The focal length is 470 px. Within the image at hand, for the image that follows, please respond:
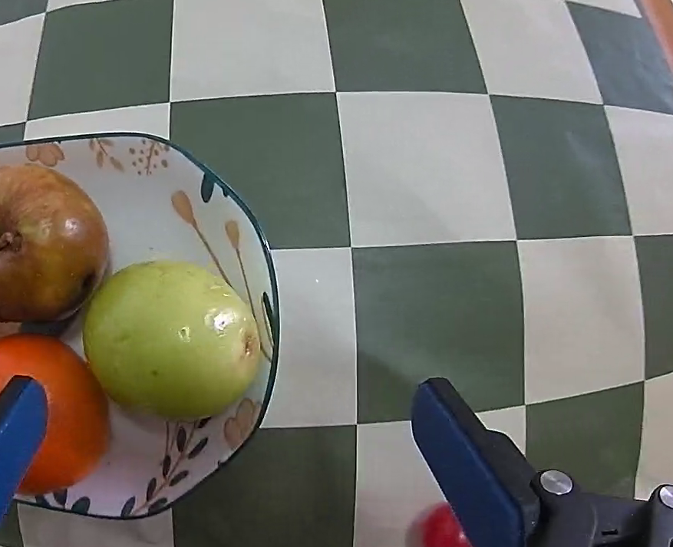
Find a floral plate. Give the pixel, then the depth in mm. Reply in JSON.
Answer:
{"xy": [208, 205], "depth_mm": 176}

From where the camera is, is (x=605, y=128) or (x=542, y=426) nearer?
(x=542, y=426)

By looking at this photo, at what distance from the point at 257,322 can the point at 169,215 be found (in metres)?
0.06

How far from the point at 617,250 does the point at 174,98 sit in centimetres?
23.8

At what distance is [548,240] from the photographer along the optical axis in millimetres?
214

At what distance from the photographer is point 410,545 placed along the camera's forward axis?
0.619ft

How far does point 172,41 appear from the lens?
0.21m

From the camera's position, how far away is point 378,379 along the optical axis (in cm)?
19.7

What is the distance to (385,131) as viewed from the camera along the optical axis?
213mm

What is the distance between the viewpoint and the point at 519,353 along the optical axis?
205mm

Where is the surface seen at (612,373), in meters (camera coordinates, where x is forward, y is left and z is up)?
(0.209, -0.144, -0.051)

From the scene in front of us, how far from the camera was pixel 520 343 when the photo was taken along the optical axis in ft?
0.68

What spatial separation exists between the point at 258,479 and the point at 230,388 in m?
0.07

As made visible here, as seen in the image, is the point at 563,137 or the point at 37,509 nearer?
the point at 37,509

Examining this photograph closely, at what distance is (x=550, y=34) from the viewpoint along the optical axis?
234mm

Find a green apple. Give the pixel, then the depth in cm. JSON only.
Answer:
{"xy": [174, 337], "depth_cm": 13.4}

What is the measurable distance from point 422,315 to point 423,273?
1.8cm

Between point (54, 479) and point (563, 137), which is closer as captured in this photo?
point (54, 479)

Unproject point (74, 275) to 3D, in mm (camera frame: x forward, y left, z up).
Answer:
(142, 88, -1)

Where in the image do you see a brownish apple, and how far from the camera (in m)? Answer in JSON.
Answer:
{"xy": [27, 255], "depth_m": 0.129}
